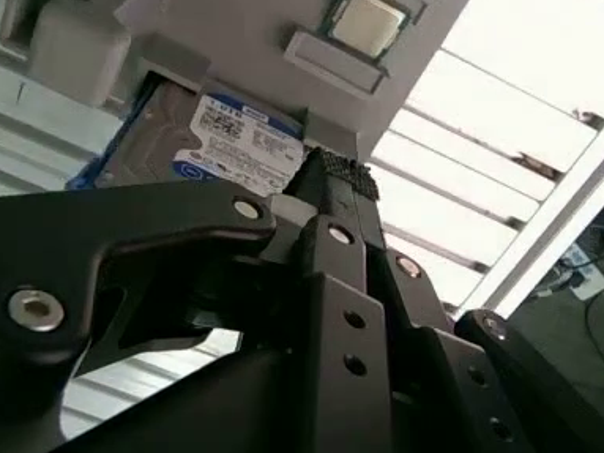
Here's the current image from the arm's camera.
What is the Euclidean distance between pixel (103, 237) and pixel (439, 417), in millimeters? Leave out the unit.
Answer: 56
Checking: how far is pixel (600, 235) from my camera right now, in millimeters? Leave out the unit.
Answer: 1344
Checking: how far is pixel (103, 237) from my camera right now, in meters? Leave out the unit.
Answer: 0.090
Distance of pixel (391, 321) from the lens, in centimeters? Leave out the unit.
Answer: 11.7
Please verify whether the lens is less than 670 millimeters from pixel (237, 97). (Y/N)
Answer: Y
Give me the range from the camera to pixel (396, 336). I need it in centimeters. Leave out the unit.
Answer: 11.4
